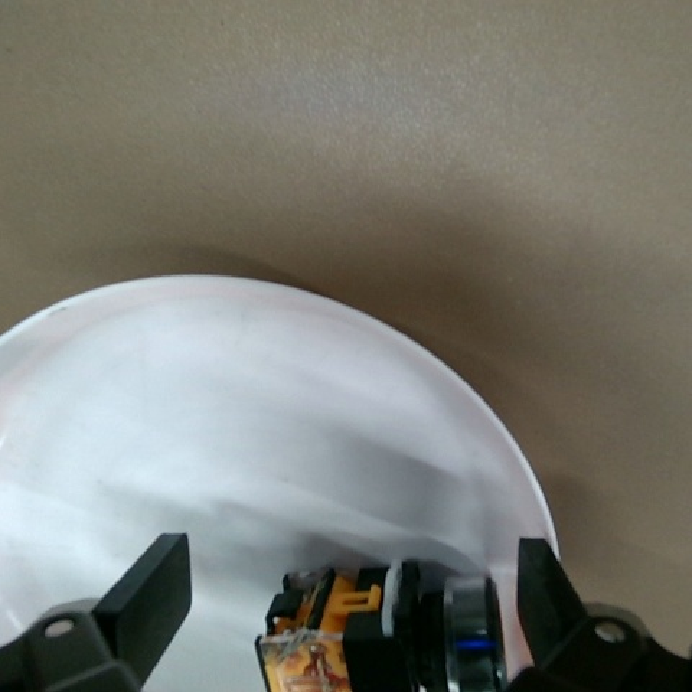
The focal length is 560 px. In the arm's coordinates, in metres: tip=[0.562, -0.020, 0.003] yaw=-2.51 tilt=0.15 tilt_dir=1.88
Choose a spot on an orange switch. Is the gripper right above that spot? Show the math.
Orange switch: pixel (364, 640)
Going straight down, the gripper lands at: (359, 549)
Gap right in the picture ~ 0.003 m
Gap up in the picture ~ -0.007 m
Picture right, in the arm's axes = (cos(yaw), sin(yaw)) = (cos(-2.51), sin(-2.51)) = (-0.807, -0.590)
Picture up, in the arm's axes = (-sin(yaw), cos(yaw)) = (0.590, -0.807)
Move = gap right * picture right + gap up * picture up = 0.003 * (-0.807, -0.590) + (-0.007) * (0.590, -0.807) = (-0.007, 0.004) m
Target = tip + move = (0.562, -0.020) + (-0.007, 0.004) = (0.555, -0.016) m
Distance to move = sqrt((-0.007)**2 + 0.004**2) = 0.008 m
Lined up (within 0.02 m)? 0.008 < 0.02, so yes
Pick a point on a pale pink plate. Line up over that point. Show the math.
Pale pink plate: pixel (219, 417)
Going straight down, the gripper lands at: (359, 549)
Gap right in the picture ~ -0.039 m
Gap up in the picture ~ 0.042 m
Picture right, in the arm's axes = (cos(yaw), sin(yaw)) = (cos(-2.51), sin(-2.51)) = (-0.807, -0.590)
Picture up, in the arm's axes = (-sin(yaw), cos(yaw)) = (0.590, -0.807)
Move = gap right * picture right + gap up * picture up = -0.039 * (-0.807, -0.590) + 0.042 * (0.590, -0.807) = (0.056, -0.011) m
Target = tip + move = (0.562, -0.020) + (0.056, -0.011) = (0.618, -0.031) m
Distance to move = sqrt(0.056**2 + (-0.011)**2) = 0.057 m
Lined up already (within 0.02 m)? 0.057 >= 0.02, so no
